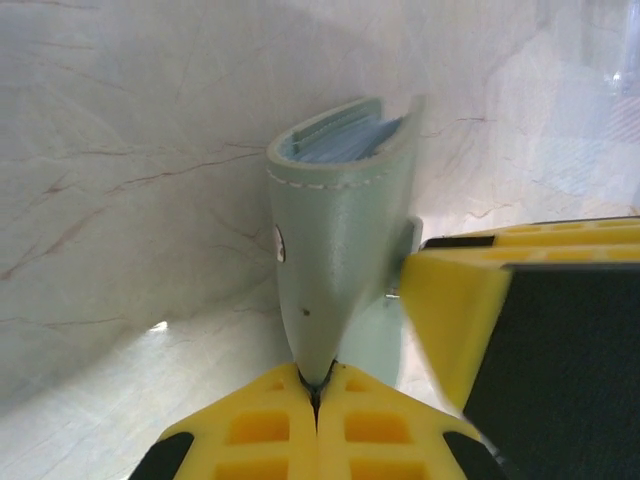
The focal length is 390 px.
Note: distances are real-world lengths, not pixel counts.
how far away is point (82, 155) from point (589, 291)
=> 3.8 inches.
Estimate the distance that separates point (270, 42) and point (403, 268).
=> 2.7 inches.
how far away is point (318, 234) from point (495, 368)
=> 1.8 inches.
